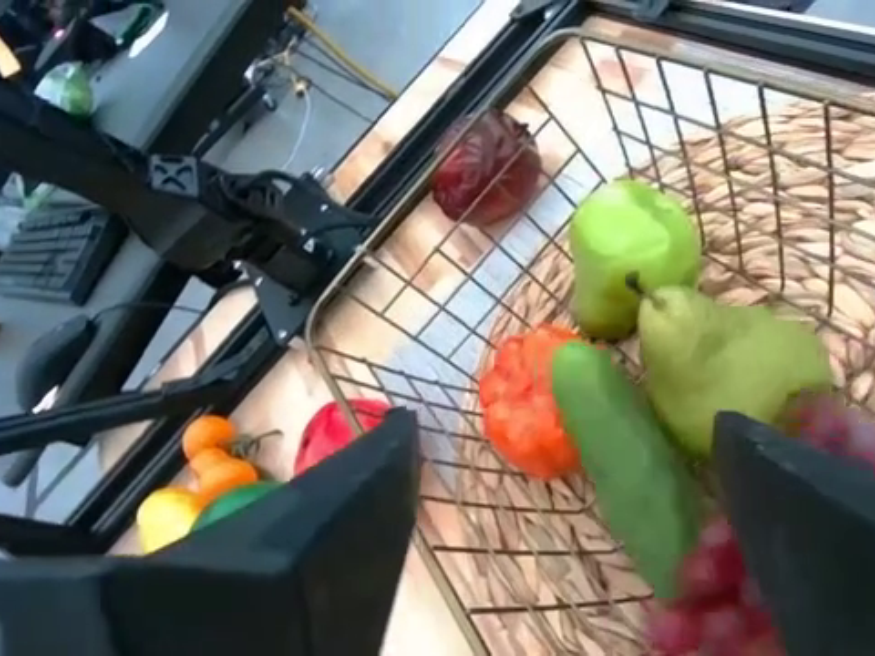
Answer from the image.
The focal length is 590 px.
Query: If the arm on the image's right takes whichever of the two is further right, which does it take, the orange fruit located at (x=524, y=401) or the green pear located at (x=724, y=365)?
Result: the green pear
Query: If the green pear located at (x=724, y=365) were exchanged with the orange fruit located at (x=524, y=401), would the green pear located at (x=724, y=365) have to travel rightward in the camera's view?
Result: no
